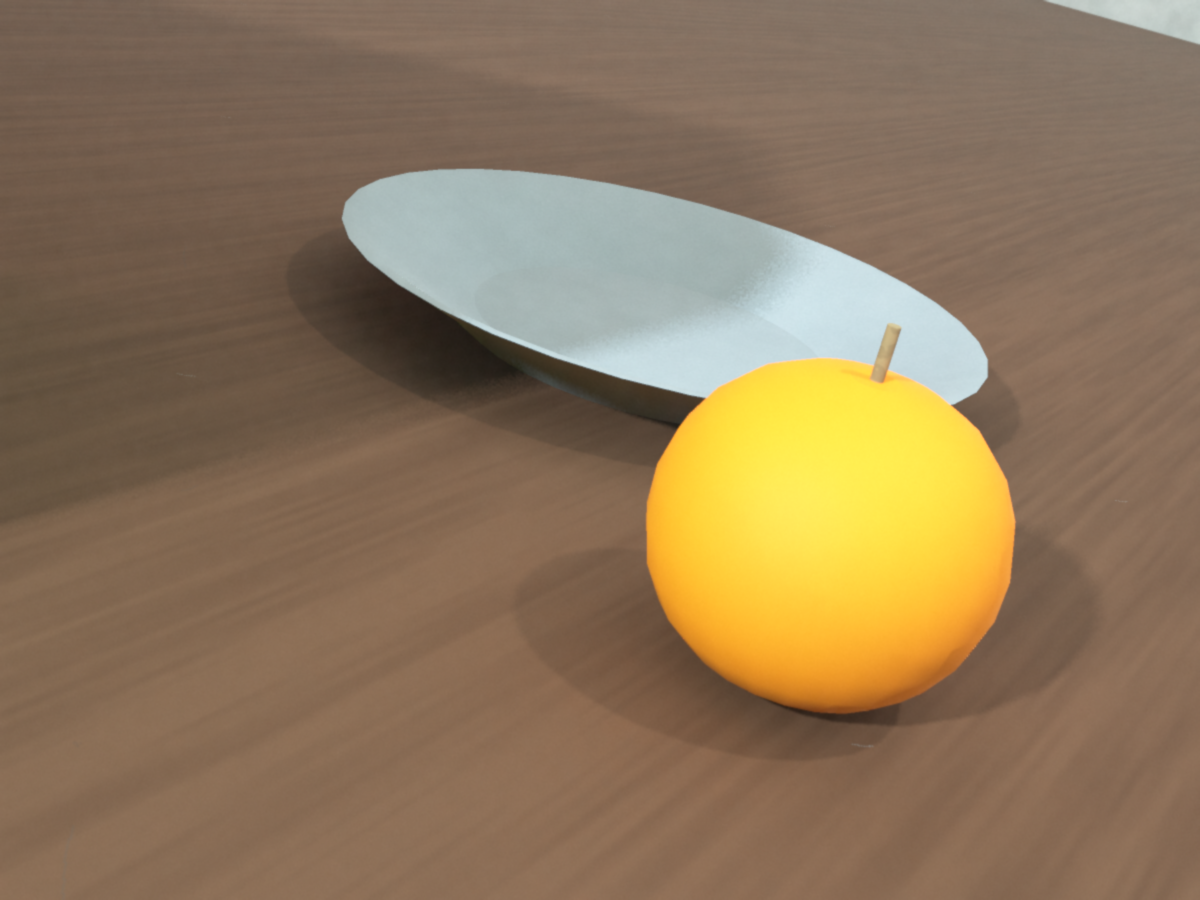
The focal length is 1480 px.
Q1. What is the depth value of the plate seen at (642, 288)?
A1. 465 mm

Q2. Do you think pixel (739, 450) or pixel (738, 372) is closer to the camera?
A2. pixel (739, 450)

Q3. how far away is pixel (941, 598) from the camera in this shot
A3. 239 mm

